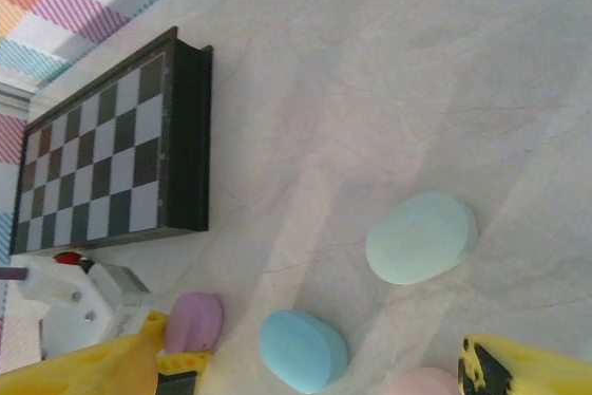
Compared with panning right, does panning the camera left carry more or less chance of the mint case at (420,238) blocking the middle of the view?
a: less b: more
a

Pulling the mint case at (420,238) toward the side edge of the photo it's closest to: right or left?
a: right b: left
a

